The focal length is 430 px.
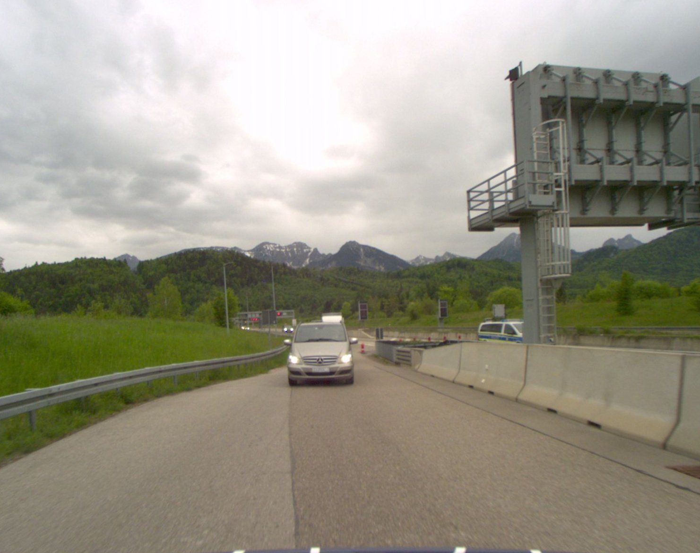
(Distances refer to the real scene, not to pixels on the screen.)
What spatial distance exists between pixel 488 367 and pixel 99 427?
27.9ft

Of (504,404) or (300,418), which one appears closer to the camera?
(300,418)

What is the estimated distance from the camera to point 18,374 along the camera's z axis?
938cm

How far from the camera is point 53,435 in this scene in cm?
602

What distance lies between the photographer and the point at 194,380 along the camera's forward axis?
42.1ft

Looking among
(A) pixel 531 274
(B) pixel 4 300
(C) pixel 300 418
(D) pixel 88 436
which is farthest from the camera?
(B) pixel 4 300

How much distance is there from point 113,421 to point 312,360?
17.1 ft

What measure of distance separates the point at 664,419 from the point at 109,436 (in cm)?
799

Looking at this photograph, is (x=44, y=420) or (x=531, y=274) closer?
(x=44, y=420)

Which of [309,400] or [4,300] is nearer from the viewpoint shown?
[309,400]

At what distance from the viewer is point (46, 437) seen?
20.1ft

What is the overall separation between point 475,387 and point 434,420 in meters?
3.54

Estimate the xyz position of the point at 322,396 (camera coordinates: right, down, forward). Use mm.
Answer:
(-725, 3027, 10465)

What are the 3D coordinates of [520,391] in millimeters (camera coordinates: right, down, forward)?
(3425, 2372, 8827)

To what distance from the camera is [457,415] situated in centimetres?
810

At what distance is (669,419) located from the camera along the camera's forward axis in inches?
213

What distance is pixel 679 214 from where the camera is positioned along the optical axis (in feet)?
56.7

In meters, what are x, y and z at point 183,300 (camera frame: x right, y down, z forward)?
(-26.94, 3.94, 66.96)

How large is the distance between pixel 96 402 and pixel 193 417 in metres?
2.60

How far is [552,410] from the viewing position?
7.56 m

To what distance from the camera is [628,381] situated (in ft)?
20.2

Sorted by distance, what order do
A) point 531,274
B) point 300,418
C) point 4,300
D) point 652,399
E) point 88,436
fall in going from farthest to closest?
point 4,300 → point 531,274 → point 300,418 → point 88,436 → point 652,399

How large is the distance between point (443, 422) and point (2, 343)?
37.0ft
